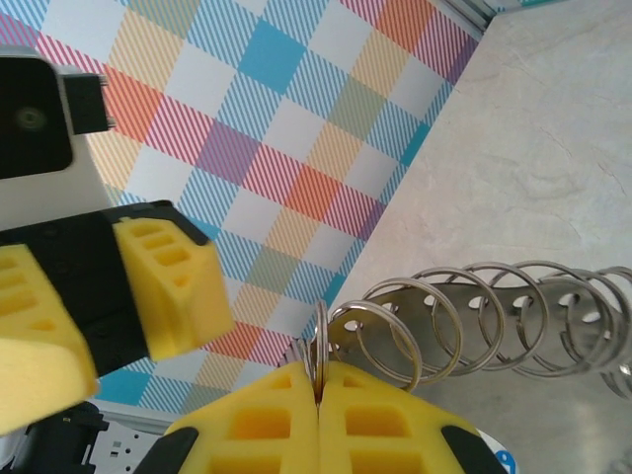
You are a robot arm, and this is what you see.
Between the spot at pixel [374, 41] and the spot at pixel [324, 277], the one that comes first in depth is the spot at pixel [374, 41].
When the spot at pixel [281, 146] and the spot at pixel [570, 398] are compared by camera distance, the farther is the spot at pixel [281, 146].
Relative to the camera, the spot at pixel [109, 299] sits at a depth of 16.5 cm.
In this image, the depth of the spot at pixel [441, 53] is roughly 71.6 cm.
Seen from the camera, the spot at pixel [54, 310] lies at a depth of 10.1 cm.
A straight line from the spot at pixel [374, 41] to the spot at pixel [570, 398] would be 60.0 cm long.
